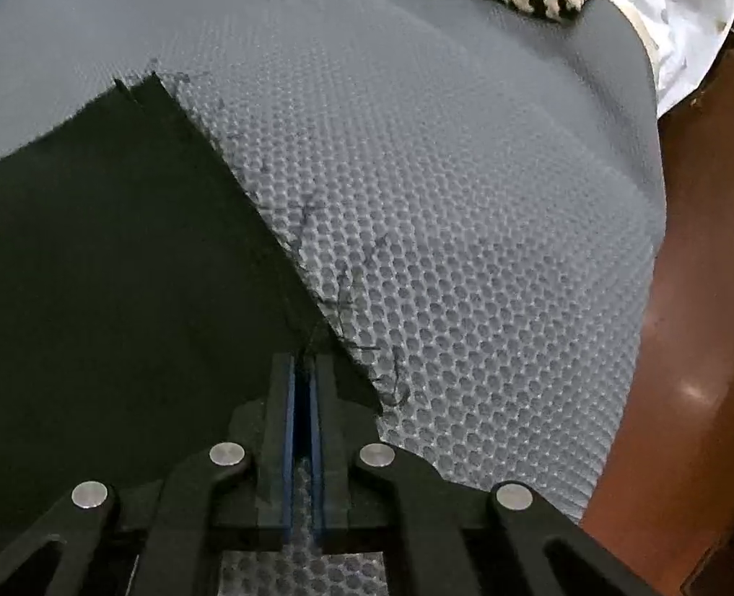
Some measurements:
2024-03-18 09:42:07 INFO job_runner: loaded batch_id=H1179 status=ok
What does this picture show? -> A two-fingered gripper is at the edge of a piece of black cloth with frayed edges, which lies on a grey textured surface above a reddish-brown floor.
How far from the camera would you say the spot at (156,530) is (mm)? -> 63 mm
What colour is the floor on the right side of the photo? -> Reddish brown
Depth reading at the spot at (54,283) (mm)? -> 136 mm
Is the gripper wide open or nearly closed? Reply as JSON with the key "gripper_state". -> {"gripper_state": "nearly closed"}
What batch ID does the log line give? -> The batch ID is H1179.
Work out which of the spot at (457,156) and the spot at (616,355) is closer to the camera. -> The spot at (616,355)
